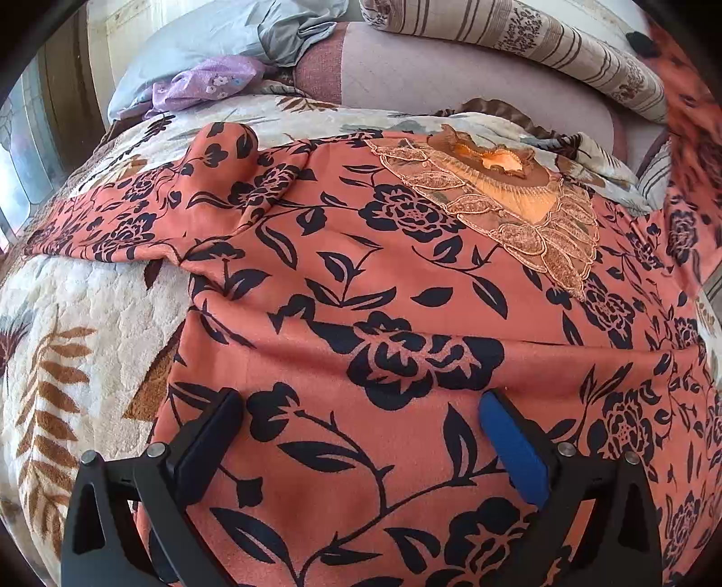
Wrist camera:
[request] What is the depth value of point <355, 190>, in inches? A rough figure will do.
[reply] 8
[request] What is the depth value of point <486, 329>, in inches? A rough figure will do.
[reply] 5
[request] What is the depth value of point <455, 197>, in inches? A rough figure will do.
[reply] 8
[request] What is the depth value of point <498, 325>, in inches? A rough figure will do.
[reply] 5
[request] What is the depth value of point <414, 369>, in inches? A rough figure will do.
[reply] 4
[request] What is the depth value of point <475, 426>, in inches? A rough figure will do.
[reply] 4
